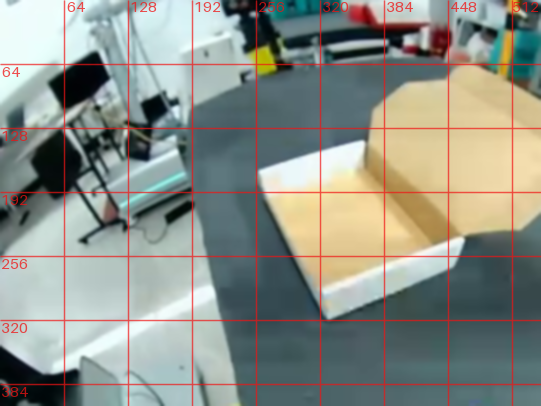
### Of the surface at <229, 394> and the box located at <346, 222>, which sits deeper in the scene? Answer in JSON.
{"estimate": "surface at <229, 394>"}

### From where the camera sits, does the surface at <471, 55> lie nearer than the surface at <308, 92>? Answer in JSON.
{"estimate": false}

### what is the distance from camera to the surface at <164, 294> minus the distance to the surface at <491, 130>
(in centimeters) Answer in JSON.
{"estimate_cm": 109.4}

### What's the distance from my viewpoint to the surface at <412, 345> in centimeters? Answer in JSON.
{"estimate_cm": 23.4}

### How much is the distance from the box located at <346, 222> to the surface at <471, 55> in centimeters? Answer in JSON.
{"estimate_cm": 339.9}

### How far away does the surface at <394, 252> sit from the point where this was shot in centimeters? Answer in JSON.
{"estimate_cm": 31.1}

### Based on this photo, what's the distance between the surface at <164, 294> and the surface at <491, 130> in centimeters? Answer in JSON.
{"estimate_cm": 138.8}

